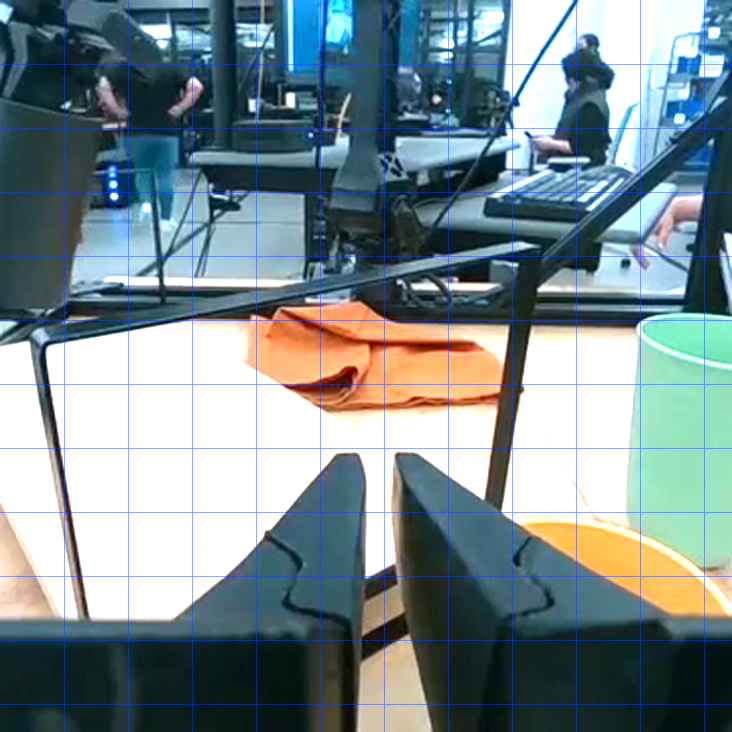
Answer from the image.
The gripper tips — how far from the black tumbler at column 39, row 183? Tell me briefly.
The black tumbler at column 39, row 183 sits 15.4in from the gripper's fingertips.
